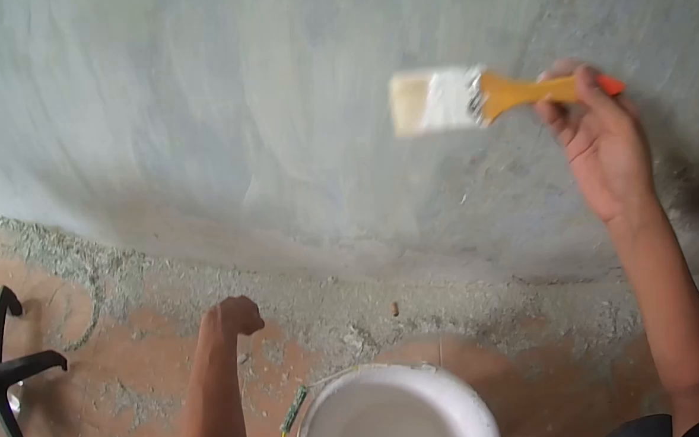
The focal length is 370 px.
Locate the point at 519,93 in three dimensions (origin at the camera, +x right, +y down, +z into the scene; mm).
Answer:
(130, -97, 249)

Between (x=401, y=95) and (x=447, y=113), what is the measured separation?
0.137 ft

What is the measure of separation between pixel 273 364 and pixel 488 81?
663mm

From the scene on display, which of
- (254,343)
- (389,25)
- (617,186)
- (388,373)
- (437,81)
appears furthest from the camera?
(254,343)

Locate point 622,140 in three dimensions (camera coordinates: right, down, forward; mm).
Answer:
(192, -53, 201)

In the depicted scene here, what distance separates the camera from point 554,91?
0.238 metres

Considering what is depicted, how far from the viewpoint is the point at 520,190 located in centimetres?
55.6

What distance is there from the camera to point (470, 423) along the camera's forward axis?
1.588 feet

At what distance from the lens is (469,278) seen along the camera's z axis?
0.792 metres

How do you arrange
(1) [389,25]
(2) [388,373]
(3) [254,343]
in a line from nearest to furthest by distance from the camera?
(1) [389,25]
(2) [388,373]
(3) [254,343]

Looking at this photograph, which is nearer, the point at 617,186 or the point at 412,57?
the point at 617,186

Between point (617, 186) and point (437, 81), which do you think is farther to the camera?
point (437, 81)

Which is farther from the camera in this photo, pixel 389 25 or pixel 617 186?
pixel 389 25

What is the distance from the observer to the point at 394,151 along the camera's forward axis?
51.5 cm

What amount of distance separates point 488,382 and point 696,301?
0.540m

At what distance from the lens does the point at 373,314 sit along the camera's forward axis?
2.563 feet

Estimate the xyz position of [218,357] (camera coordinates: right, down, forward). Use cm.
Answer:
(-15.3, 15.5, 37.2)

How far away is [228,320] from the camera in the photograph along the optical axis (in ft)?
1.468

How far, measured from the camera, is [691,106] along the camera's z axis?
0.366 meters

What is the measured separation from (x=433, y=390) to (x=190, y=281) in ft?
1.976

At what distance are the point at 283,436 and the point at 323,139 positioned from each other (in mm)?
425

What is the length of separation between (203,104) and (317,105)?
17.1 centimetres

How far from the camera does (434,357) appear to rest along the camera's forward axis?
716mm
